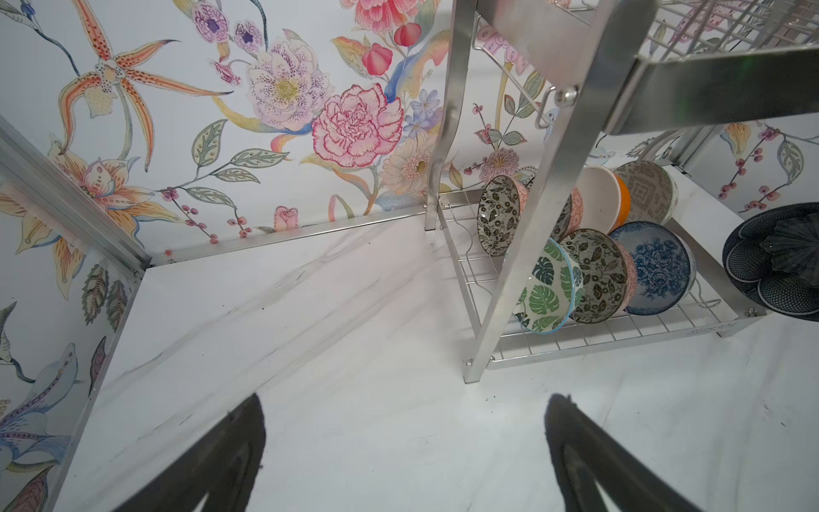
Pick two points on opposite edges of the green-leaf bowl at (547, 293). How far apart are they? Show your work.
Real size ≈ 10.8 cm
Edge pixels: (533, 332), (570, 255)
Size in the image = √((570 - 533)² + (332 - 255)²) = 85 px
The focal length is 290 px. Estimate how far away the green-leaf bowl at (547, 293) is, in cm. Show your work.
Distance = focal length × real size / size in the image = 290 × 10.8 / 85 = 36.8 cm
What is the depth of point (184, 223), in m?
0.514
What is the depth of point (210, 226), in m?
0.530
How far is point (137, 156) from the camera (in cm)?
42.4
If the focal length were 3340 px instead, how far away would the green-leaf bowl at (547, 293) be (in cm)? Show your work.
Distance = focal length × real size / size in the image = 3340 × 10.8 / 85 = 424.4 cm
